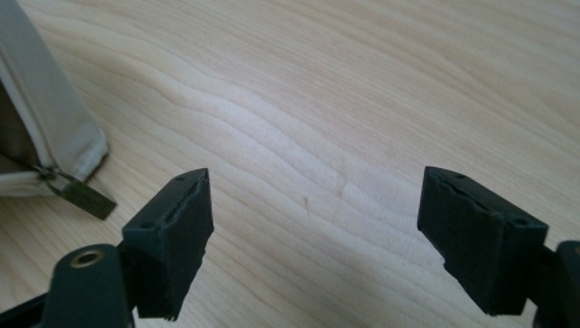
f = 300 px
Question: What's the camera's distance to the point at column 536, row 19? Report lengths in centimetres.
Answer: 20.5

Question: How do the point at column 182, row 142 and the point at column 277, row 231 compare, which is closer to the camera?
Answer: point at column 277, row 231

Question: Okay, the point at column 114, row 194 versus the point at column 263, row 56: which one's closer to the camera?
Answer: point at column 114, row 194

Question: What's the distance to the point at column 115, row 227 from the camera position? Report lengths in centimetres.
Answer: 13.7

